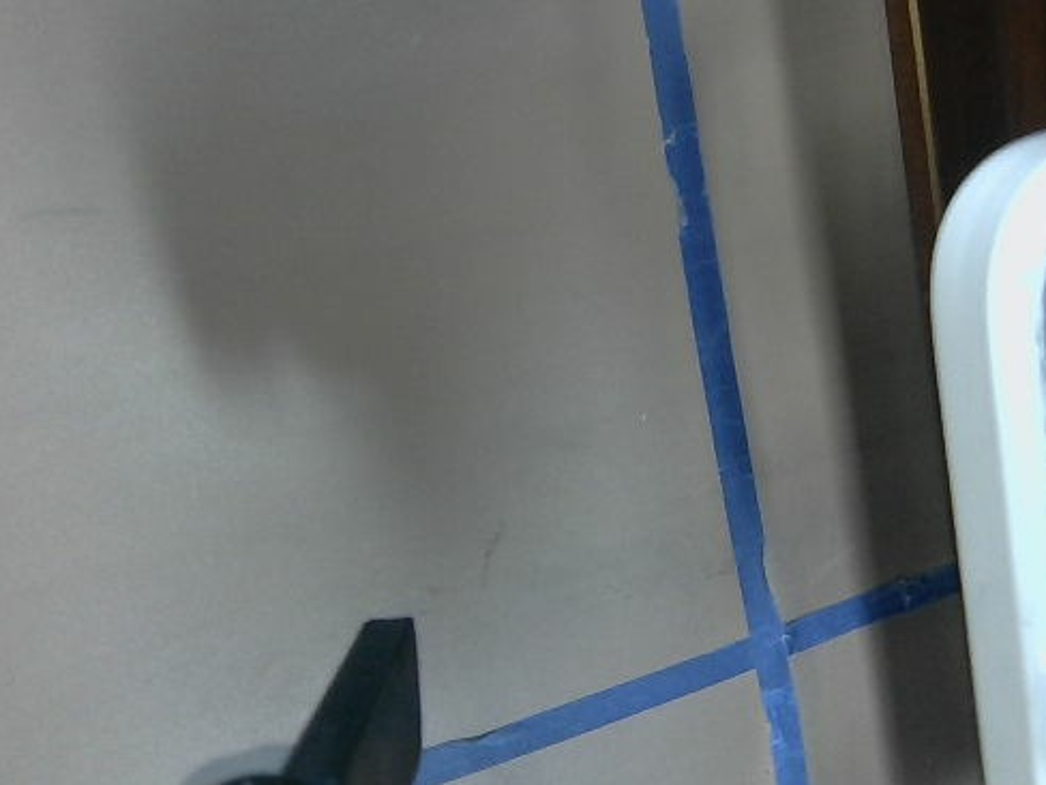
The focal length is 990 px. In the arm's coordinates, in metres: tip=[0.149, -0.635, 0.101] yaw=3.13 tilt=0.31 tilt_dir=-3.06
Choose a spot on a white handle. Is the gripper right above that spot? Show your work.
White handle: pixel (1014, 209)
Spot straight below the gripper: (567, 467)
Gap right in the picture ≈ 0.034 m
Gap up in the picture ≈ 0.068 m
Picture right, in the arm's axes = (cos(yaw), sin(yaw)) = (cos(3.13), sin(3.13)) = (-1.000, 0.012)
Picture up, in the arm's axes = (-sin(yaw), cos(yaw)) = (-0.012, -1.000)
Move = gap right × picture right + gap up × picture up = 0.034 × (-1.000, 0.012) + 0.068 × (-0.012, -1.000) = (-0.035, -0.068) m
New position = tip + move = (0.149, -0.635) + (-0.035, -0.068) = (0.114, -0.703) m
Length of the move = √((-0.035)² + (-0.068)²) = 0.076 m
Lined up (within 0.02 m)? 0.076 ≥ 0.02, so no
